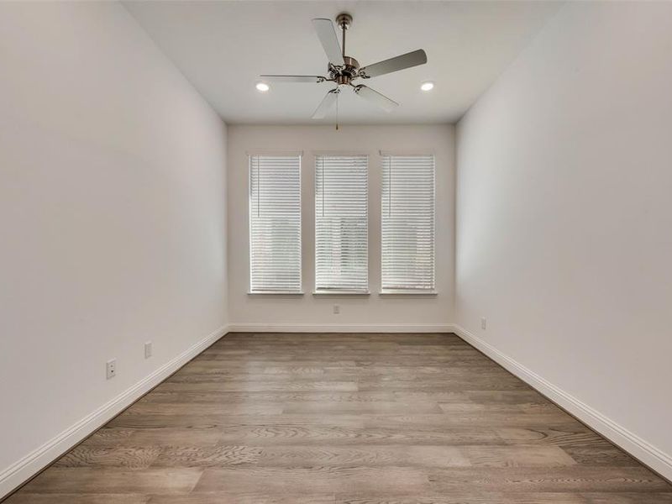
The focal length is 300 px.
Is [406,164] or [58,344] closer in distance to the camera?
[58,344]

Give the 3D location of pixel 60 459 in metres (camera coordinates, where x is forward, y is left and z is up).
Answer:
(1.64, 1.46, -1.10)

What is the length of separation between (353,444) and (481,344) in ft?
7.15

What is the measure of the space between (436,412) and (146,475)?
1697 mm

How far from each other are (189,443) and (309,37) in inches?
116

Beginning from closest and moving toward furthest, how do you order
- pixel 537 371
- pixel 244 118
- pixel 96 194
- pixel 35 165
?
pixel 35 165, pixel 96 194, pixel 537 371, pixel 244 118

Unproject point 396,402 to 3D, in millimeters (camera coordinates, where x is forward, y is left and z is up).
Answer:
(2182, -447, -1094)

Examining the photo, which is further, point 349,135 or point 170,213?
point 349,135

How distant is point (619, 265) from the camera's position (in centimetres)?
164

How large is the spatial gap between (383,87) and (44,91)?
2.66m

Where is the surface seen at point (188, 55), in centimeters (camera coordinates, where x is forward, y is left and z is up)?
(266, 127, 171)

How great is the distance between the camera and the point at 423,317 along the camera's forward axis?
411cm

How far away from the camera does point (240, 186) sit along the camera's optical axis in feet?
13.7

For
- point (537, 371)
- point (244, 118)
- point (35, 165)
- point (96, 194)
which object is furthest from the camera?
point (244, 118)

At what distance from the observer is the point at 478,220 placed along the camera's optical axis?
3.41 m

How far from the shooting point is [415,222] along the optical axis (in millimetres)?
4109

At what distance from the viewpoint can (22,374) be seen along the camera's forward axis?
1.48 m

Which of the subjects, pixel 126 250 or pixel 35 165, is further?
pixel 126 250

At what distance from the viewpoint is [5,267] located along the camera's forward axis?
4.64 feet

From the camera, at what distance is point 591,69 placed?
5.99 ft

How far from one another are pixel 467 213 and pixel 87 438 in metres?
3.95

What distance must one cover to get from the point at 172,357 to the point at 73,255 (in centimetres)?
140

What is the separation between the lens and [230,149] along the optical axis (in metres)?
4.15
